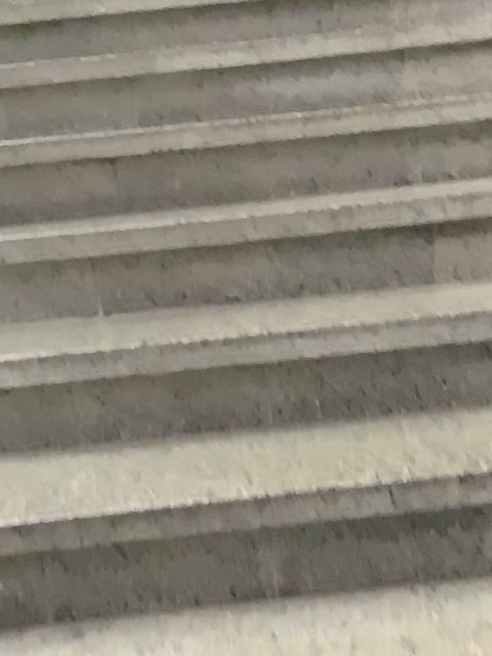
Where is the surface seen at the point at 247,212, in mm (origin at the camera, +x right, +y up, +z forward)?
(4, 207, 2086)

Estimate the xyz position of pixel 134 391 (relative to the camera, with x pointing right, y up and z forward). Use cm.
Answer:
(-17, -10, 183)

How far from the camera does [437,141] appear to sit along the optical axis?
2.34 m

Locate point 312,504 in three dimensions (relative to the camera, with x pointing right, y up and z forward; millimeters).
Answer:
(88, -233, 1518)

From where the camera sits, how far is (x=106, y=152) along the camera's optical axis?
2414 mm

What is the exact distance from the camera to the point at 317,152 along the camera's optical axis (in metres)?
2.35

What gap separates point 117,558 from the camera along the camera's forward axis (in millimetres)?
1537

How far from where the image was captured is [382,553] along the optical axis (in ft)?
4.99

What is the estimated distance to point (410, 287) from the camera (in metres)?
1.96

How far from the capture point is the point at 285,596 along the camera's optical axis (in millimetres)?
1557

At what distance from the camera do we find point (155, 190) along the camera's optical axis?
2.33m

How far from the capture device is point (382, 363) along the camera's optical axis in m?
1.81
